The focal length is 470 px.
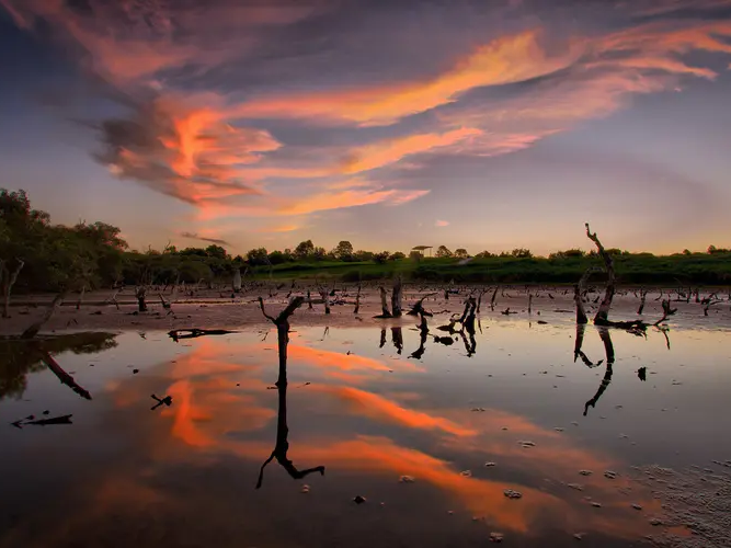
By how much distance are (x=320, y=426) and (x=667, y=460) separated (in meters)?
6.64

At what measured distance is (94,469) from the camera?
799 cm

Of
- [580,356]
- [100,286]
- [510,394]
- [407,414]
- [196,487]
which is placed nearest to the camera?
[196,487]

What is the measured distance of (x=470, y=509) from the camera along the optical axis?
21.0 feet

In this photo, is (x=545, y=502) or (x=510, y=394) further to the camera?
(x=510, y=394)

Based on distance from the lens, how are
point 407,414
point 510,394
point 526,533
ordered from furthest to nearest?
point 510,394 > point 407,414 > point 526,533

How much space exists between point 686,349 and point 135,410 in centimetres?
2206

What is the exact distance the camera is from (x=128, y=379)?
48.1 feet

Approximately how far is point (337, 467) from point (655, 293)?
8280 centimetres

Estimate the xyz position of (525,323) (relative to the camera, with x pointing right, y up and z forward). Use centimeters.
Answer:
(1126, -352, 3218)

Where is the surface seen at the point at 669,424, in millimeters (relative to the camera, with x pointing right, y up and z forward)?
(6722, -3339, 9975)

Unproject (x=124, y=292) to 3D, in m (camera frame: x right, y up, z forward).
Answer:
(-37.41, -2.86, 74.67)

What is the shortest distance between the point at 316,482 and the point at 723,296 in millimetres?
73726

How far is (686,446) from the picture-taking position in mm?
8643

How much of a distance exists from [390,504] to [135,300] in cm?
5310

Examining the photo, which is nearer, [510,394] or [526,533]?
[526,533]

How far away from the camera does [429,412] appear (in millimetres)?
11066

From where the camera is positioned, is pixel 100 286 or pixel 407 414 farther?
pixel 100 286

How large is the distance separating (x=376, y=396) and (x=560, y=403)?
483 centimetres

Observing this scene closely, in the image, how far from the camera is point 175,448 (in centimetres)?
886

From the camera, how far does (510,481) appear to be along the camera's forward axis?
7218 mm

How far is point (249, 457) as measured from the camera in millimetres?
8397

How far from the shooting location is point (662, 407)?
37.4ft
